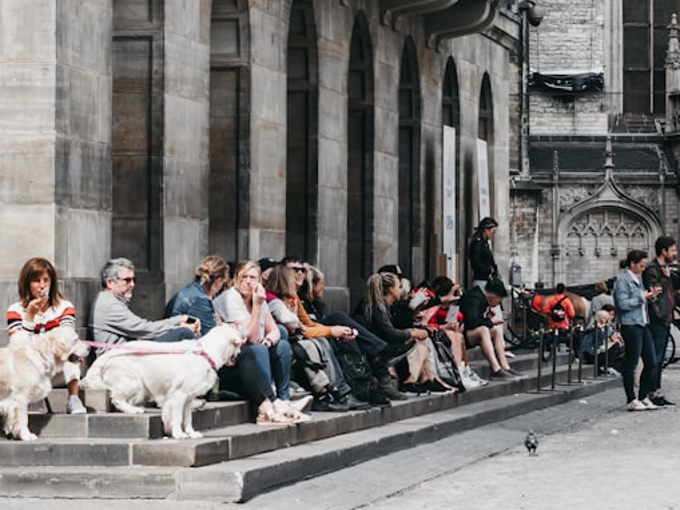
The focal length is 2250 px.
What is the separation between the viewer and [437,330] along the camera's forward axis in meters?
20.6

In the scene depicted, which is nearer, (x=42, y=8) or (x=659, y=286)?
(x=42, y=8)

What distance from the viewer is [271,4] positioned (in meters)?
19.4

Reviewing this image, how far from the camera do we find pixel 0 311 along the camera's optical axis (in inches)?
570

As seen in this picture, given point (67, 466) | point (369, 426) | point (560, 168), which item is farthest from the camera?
point (560, 168)

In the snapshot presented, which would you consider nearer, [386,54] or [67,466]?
[67,466]

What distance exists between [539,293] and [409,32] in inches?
251

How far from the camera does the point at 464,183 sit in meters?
29.1

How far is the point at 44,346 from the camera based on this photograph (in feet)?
43.5

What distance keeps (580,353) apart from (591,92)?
2791 centimetres

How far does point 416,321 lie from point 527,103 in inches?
1317

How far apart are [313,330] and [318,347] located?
0.51ft

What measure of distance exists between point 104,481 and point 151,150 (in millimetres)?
4493

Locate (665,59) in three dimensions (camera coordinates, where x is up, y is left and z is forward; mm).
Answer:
(4734, -7890, 54131)

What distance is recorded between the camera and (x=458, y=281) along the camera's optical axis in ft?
94.5

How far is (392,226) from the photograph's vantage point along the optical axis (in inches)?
961

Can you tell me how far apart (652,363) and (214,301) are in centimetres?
832

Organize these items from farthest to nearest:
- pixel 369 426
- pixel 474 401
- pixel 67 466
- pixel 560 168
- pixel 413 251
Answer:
pixel 560 168 > pixel 413 251 > pixel 474 401 > pixel 369 426 > pixel 67 466

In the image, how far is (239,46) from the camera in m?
18.8

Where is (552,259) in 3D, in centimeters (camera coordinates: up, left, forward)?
(-11, -489, 5171)

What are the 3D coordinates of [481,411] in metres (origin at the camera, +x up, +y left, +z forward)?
(-1.39, -1.26, 19.95)

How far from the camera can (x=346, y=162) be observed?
73.9 ft

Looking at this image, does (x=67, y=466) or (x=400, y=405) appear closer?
(x=67, y=466)
